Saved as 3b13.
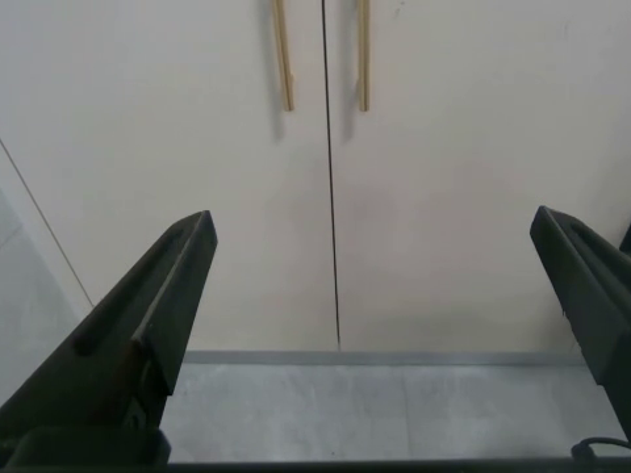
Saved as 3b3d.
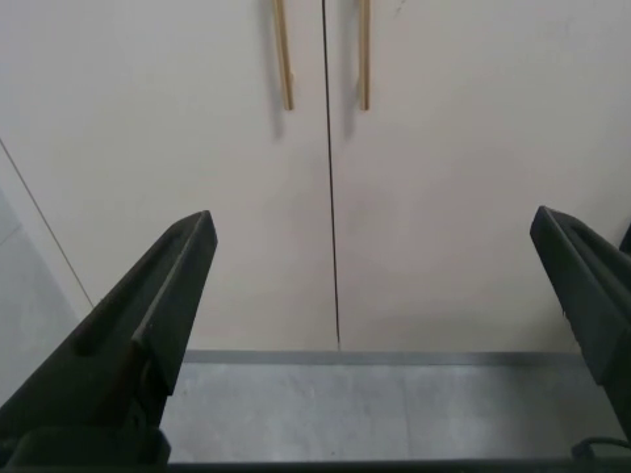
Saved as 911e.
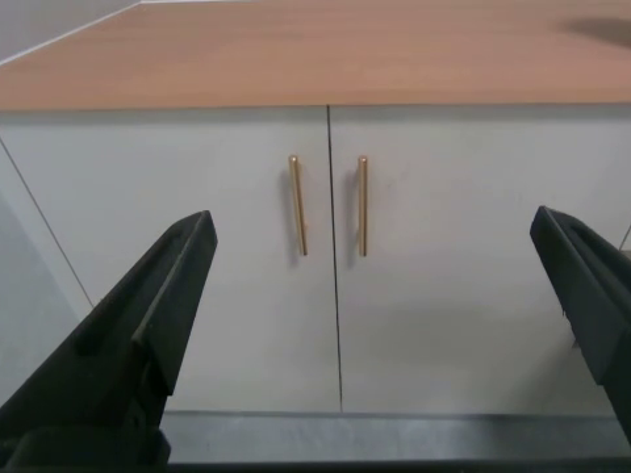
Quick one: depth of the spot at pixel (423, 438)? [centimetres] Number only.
89.3
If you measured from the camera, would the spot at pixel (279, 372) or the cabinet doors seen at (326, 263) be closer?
cabinet doors seen at (326, 263)
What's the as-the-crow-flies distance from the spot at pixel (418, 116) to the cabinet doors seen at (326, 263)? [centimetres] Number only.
24.0
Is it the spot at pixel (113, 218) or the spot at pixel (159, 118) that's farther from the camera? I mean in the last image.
spot at pixel (113, 218)
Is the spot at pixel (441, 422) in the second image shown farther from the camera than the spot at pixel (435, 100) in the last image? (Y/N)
Y
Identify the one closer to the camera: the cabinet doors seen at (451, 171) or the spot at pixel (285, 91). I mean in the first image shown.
spot at pixel (285, 91)
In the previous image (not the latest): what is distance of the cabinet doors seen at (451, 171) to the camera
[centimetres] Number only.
49.8
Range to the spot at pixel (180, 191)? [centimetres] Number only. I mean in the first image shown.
54.2
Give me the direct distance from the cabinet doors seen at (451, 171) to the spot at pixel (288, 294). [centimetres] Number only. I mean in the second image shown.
29.8
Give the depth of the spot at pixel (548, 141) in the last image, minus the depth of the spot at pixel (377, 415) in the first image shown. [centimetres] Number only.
-28.0
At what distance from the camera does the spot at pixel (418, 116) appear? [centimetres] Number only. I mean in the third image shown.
45.4
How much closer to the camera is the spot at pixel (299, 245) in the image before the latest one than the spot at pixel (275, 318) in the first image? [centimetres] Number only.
9.4
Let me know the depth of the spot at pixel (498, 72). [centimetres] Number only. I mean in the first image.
42.5
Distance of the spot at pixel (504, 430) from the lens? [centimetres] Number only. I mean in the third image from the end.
70.1
